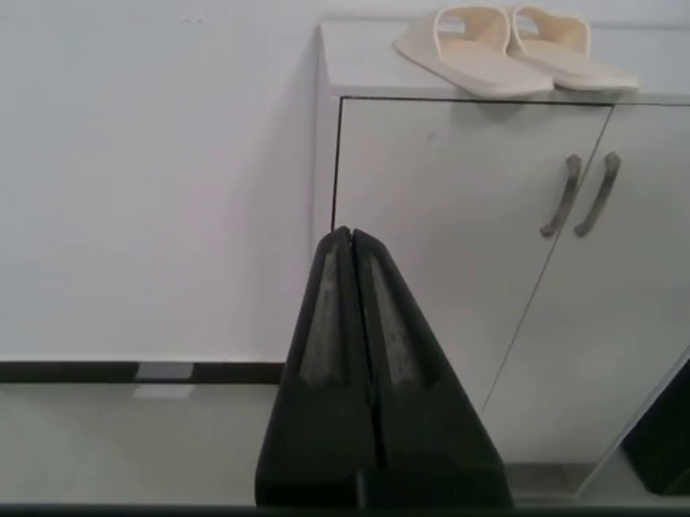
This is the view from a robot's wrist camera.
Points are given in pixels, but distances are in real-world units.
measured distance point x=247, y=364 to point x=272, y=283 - 17.6 cm
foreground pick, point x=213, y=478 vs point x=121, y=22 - point x=121, y=22
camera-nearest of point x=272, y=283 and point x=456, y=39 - point x=456, y=39
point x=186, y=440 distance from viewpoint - 68.3 cm
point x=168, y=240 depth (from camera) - 61.1 cm
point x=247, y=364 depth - 76.4 cm
